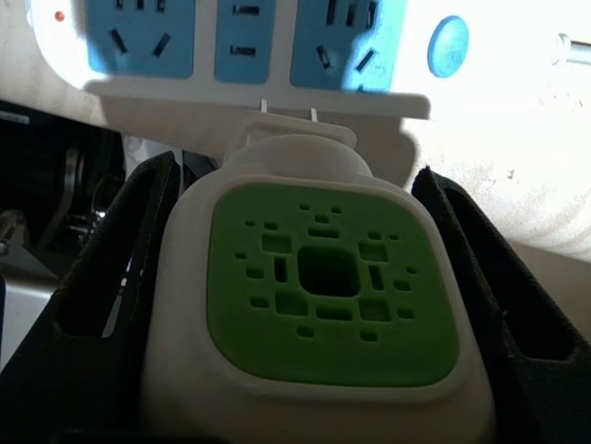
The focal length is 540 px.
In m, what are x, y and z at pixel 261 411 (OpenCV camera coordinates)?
(-0.005, 0.025, 0.072)

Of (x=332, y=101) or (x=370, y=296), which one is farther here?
(x=332, y=101)

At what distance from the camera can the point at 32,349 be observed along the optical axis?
0.077m

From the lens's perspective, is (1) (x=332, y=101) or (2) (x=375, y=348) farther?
(1) (x=332, y=101)

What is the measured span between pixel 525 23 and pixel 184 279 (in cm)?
16.3

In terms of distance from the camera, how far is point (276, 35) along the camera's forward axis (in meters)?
0.184

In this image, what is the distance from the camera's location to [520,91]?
20.1cm

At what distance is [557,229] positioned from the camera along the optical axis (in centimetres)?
25.9

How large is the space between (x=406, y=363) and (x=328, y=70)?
0.441ft

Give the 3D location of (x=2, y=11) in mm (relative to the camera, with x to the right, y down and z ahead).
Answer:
(-115, -82, 199)

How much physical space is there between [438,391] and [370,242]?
0.027 meters

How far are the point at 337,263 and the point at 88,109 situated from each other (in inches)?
6.77

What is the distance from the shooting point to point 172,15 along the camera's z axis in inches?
7.00

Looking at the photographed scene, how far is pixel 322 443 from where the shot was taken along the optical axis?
7.2 centimetres

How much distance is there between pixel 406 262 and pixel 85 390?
0.174ft

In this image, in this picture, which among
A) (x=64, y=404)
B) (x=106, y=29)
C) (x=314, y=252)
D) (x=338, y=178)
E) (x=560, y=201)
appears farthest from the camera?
(x=560, y=201)

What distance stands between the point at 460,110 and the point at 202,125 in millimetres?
102

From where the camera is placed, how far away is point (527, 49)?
0.195 metres

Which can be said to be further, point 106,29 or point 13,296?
point 13,296

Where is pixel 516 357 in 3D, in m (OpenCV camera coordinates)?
(0.033, 0.020, 0.084)

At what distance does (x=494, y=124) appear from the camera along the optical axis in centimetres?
23.0

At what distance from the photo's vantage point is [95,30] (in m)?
0.178

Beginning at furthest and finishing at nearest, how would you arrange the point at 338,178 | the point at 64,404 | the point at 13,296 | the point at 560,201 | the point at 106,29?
the point at 13,296 → the point at 560,201 → the point at 106,29 → the point at 338,178 → the point at 64,404
